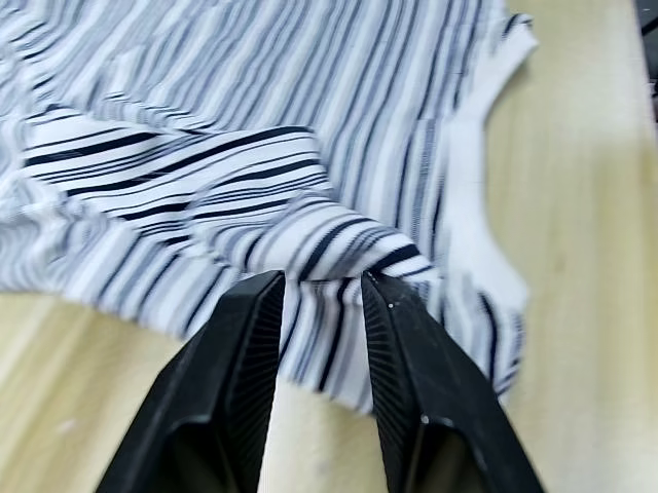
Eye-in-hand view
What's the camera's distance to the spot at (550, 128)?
Approximately 0.145 metres
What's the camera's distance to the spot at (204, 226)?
Approximately 0.129 metres
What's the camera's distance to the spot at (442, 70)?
Approximately 0.164 metres
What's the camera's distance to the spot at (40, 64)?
Approximately 0.204 metres
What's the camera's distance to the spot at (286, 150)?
Approximately 0.140 metres
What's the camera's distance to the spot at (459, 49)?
Approximately 0.169 metres
